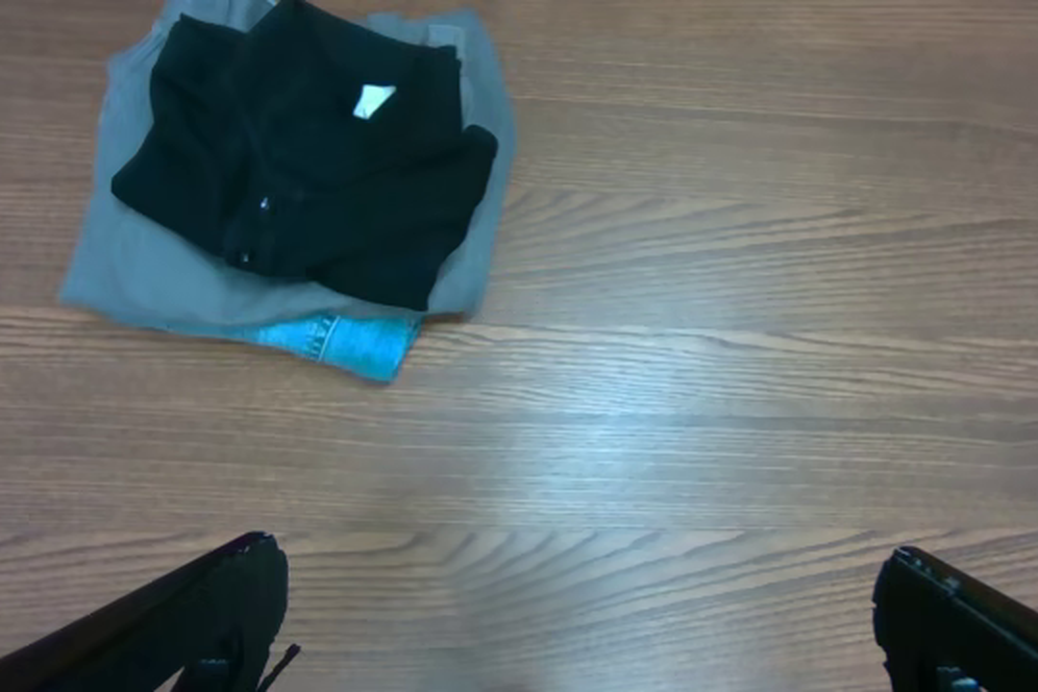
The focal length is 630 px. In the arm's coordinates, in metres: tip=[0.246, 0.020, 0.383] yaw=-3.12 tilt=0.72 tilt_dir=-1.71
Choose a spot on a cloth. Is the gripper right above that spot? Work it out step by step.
Cloth: at (320, 193)
Going straight down, the gripper lands at: (512, 519)
Gap right in the picture ≈ -0.132 m
Gap up in the picture ≈ 0.201 m
Picture right, in the arm's axes = (cos(yaw), sin(yaw)) = (cos(-3.12), sin(-3.12)) = (-1.000, -0.022)
Picture up, in the arm's axes = (-sin(yaw), cos(yaw)) = (0.022, -1.000)
Move = gap right · picture right + gap up · picture up = -0.132 · (-1.000, -0.022) + 0.201 · (0.022, -1.000) = (0.136, -0.198) m
New position = tip + move = (0.246, 0.020) + (0.136, -0.198) = (0.382, -0.178) m
Distance to move = √(0.136² + (-0.198)²) = 0.240 m
Lined up (within 0.02 m)? 0.240 ≥ 0.02, so no
